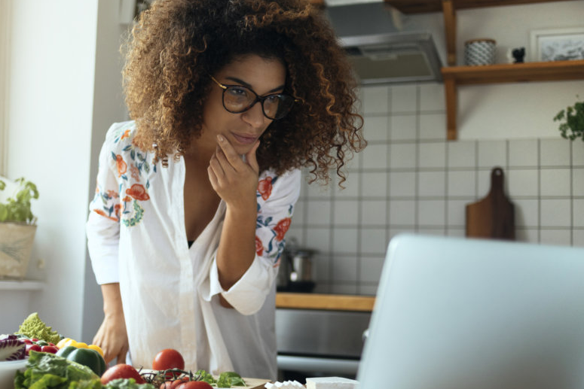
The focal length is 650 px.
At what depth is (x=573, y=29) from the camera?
2.80m

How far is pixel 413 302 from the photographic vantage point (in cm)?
45

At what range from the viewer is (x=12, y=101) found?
208 centimetres

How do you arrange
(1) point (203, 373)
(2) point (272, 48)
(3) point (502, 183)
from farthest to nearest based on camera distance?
1. (3) point (502, 183)
2. (2) point (272, 48)
3. (1) point (203, 373)

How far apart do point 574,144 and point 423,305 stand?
2.58 m

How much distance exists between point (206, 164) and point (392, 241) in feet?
3.59

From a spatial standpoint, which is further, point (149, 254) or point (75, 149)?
point (75, 149)

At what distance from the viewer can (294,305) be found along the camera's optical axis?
2375mm

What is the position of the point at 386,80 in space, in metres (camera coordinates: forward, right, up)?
(2.99, 0.43, 0.52)

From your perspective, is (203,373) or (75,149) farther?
(75,149)

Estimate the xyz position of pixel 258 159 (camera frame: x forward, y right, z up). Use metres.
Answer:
(1.43, -0.08, 0.08)

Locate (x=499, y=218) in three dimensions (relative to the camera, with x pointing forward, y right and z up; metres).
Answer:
(2.78, 0.87, -0.10)

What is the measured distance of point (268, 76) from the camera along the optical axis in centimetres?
121

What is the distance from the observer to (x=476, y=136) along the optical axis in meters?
2.90

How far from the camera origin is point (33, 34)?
2079mm

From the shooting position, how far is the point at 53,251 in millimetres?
1971

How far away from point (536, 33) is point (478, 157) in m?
0.58

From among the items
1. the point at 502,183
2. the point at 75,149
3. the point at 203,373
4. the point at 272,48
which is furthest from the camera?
the point at 502,183

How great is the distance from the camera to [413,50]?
2558 mm

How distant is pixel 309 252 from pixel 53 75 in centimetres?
131

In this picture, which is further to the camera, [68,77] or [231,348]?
[68,77]

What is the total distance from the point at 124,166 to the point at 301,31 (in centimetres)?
48

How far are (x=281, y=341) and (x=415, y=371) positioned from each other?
6.39ft
